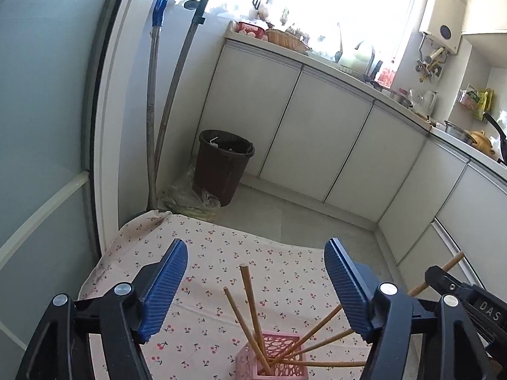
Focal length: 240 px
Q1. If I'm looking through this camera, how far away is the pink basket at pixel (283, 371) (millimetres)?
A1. About 251 millimeters.

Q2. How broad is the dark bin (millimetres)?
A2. About 214 millimeters.

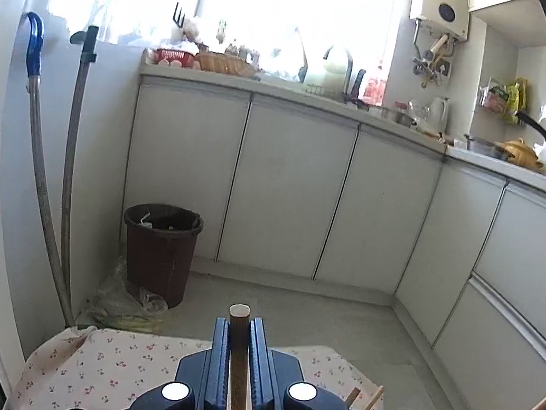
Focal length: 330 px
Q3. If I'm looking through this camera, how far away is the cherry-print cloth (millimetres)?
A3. About 458 millimeters.

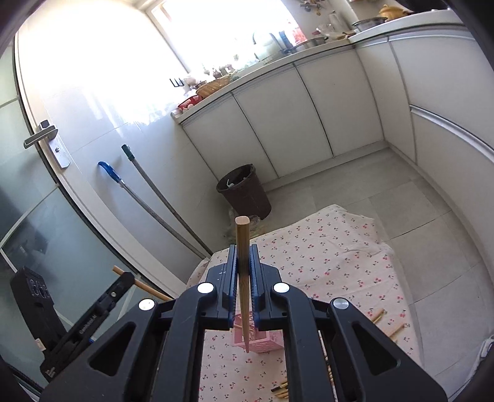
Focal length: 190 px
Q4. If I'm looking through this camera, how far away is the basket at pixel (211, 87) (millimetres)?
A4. About 1052 millimeters.

